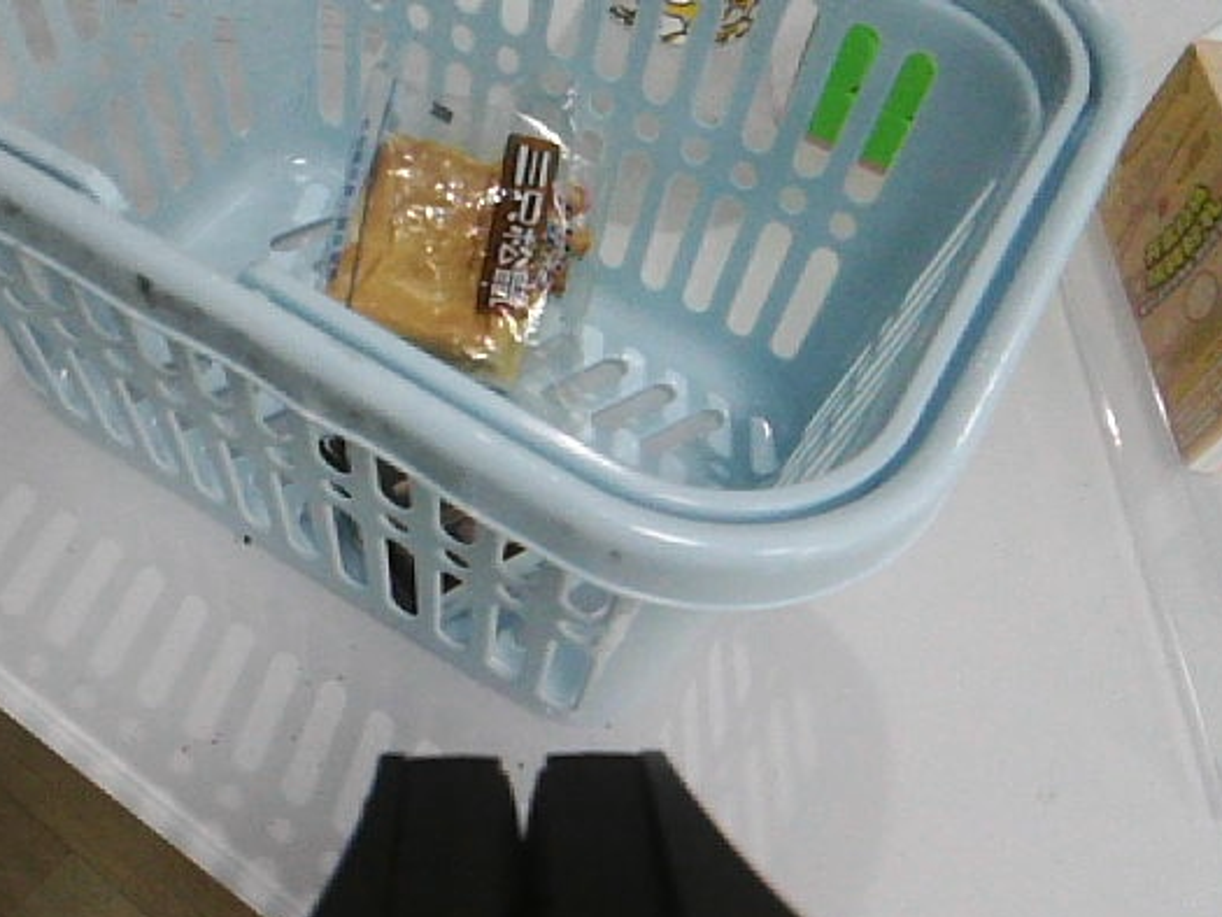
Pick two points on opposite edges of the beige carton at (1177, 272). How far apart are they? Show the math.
Real size ≈ 15.5 cm
Endpoints: (1177, 66), (1177, 441)
Size in the image = 441 - 66 = 375 px
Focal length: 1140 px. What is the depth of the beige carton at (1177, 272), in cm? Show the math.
Distance from the camera = focal length × real size / size in the image = 1140 × 15.5 / 375 = 47.1 cm
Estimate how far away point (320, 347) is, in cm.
22.1
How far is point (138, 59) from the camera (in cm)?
40.1
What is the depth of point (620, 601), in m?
0.27
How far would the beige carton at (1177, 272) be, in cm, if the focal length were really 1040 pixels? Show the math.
Distance from the camera = focal length × real size / size in the image = 1040 × 15.5 / 375 = 43.0 cm
